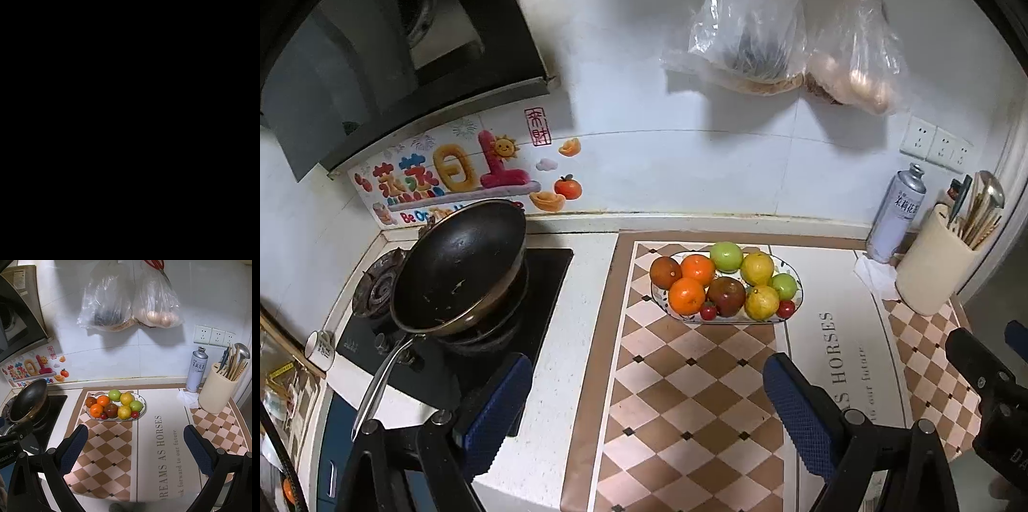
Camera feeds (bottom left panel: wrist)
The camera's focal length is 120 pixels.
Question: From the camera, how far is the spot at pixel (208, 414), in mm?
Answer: 466

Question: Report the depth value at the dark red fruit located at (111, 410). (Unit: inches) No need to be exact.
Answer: 19

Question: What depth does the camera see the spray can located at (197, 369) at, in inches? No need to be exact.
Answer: 19

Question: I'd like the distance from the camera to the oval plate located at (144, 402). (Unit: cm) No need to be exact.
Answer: 54

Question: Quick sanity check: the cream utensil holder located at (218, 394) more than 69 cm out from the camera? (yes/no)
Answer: No.

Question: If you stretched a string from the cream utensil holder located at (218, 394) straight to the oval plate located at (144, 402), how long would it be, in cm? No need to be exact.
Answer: 34

